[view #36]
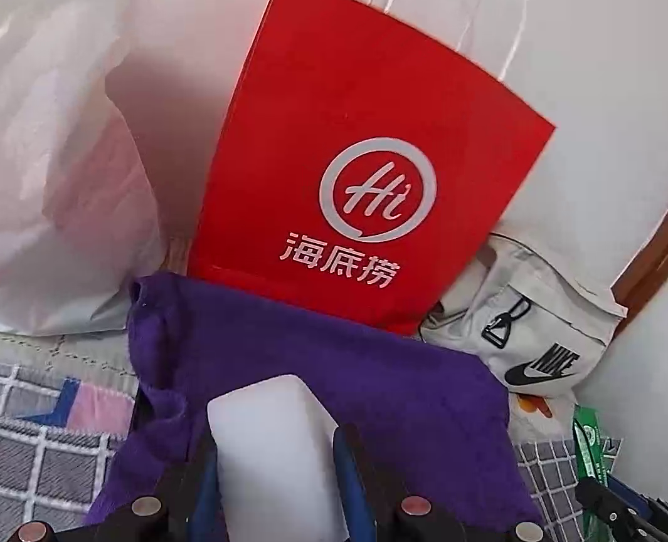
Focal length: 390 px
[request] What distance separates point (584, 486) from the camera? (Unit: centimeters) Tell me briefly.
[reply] 18.5 cm or so.
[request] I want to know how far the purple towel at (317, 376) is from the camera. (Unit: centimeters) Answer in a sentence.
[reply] It's about 31.7 cm away.
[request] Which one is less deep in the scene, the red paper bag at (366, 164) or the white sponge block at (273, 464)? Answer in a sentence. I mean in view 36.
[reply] The white sponge block is nearer the lens.
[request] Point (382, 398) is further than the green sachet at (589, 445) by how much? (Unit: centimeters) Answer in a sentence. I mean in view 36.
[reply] Point (382, 398) sits 12.9 cm further back.
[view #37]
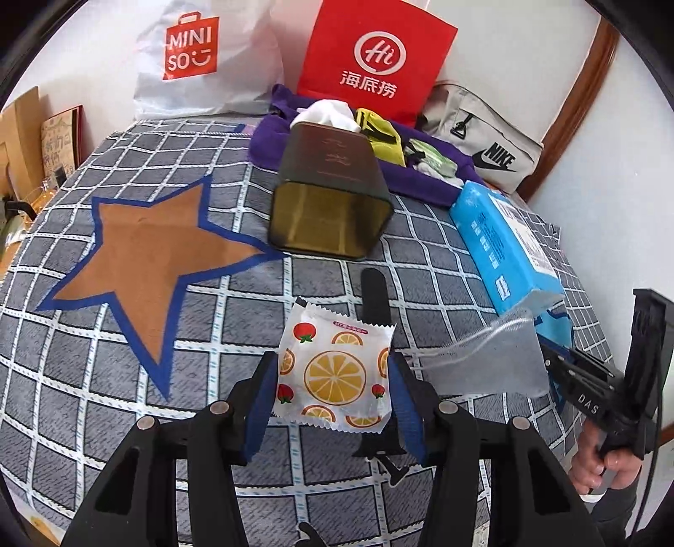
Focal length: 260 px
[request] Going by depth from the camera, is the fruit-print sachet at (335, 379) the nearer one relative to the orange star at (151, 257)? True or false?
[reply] true
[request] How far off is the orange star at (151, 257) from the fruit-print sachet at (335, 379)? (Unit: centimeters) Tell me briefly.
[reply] approx 14.9 cm
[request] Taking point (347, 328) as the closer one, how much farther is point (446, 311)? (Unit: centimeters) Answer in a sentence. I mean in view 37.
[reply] That's about 7.4 cm.
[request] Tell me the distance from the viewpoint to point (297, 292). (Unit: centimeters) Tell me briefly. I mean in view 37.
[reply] Around 17.2 cm.
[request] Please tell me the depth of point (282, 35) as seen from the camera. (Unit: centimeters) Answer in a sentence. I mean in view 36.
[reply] Point (282, 35) sits about 19.5 cm away.
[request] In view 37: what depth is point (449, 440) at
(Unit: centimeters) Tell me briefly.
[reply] Looks like 6.0 cm.
